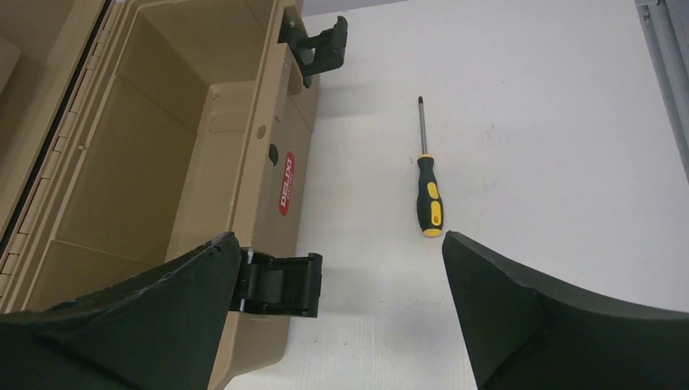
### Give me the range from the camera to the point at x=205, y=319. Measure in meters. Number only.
0.114

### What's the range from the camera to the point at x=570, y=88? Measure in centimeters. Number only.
43.6

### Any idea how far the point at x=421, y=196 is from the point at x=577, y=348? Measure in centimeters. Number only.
35.1

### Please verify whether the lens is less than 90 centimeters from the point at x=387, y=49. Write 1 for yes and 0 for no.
1

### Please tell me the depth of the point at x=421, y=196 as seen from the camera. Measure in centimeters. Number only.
41.1

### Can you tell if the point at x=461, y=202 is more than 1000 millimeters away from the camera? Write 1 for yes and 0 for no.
0

